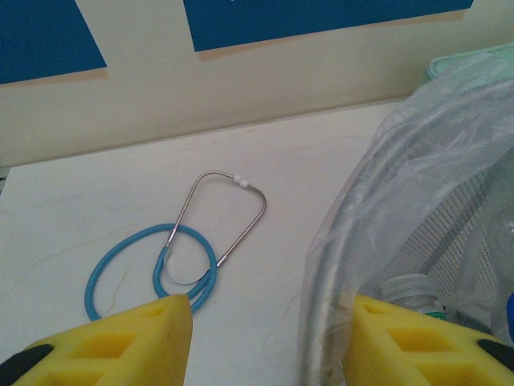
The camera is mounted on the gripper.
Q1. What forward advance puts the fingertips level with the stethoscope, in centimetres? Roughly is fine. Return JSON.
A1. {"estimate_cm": 21}

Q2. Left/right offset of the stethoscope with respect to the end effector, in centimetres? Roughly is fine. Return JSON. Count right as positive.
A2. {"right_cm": -7}

